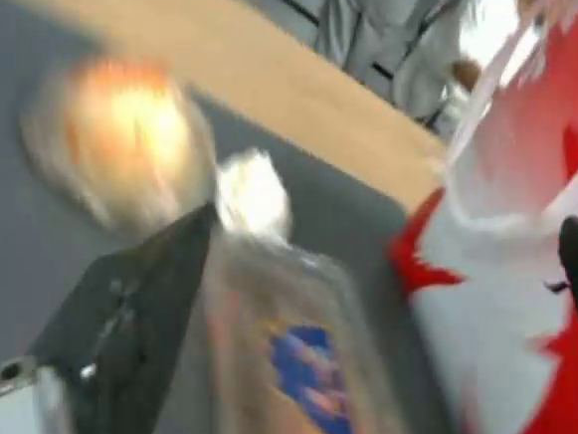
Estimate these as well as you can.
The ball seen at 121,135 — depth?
28.1 cm

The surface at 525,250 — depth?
28.7 cm

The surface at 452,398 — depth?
35.7 cm

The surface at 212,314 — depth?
29.5 cm

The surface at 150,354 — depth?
10.1 cm

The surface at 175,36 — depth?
50.8 cm

